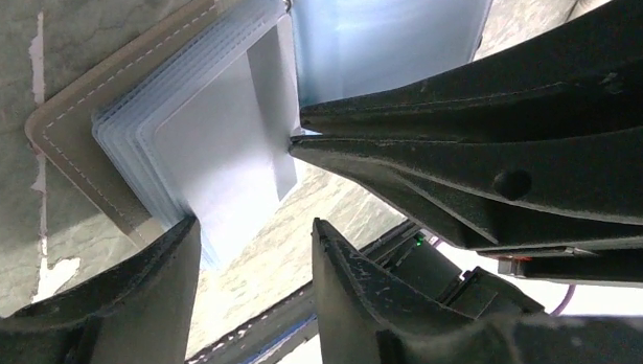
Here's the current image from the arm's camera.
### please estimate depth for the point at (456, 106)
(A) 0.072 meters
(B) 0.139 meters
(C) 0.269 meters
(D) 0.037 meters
B

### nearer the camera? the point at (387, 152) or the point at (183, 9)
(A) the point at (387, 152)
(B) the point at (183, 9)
B

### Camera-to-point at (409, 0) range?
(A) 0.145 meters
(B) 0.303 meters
A

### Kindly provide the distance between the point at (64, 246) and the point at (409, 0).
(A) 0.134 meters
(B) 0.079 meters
A

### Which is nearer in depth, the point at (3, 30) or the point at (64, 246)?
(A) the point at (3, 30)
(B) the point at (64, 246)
A

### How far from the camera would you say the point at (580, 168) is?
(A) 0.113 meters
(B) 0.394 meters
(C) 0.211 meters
A

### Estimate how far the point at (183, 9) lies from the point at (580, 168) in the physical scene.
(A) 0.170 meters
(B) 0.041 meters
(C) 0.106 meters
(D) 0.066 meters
C

